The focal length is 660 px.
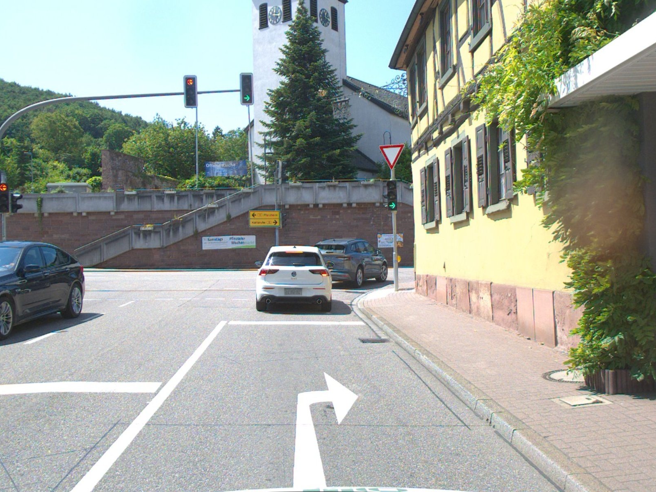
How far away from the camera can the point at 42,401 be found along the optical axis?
6265 mm

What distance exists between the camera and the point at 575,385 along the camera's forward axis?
20.9ft

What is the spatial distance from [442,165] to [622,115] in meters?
9.05

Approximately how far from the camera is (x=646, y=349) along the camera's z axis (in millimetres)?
5928

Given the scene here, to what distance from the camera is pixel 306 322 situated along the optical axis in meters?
12.7

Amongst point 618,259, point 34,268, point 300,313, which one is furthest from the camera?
point 300,313

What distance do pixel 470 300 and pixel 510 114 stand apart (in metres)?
7.33

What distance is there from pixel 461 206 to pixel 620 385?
323 inches

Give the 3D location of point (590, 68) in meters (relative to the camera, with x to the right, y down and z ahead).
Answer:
(2.24, -1.44, 5.66)

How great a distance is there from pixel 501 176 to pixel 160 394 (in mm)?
7114

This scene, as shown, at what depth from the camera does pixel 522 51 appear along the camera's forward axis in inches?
230

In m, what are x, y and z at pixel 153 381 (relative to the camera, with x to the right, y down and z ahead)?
(-1.92, 1.42, 7.29)

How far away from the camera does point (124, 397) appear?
6460 millimetres

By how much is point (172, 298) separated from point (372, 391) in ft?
40.2

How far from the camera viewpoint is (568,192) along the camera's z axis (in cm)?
647

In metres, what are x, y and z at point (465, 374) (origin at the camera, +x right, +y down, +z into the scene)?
(1.52, 1.35, 7.36)

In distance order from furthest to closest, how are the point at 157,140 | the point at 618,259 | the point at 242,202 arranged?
the point at 157,140 → the point at 242,202 → the point at 618,259

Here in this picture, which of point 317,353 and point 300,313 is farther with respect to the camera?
point 300,313

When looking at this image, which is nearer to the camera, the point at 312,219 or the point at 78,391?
the point at 78,391

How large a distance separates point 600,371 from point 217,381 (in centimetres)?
390

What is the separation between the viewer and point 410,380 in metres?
7.49

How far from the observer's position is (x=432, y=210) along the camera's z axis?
16.8 meters

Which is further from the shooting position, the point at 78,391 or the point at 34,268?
the point at 34,268
